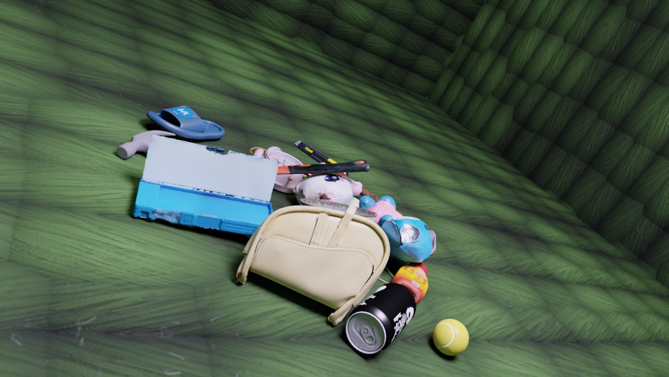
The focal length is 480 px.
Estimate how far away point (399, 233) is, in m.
1.00
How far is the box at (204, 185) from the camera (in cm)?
86.1
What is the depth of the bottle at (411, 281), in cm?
102.0
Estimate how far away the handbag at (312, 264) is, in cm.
81.5
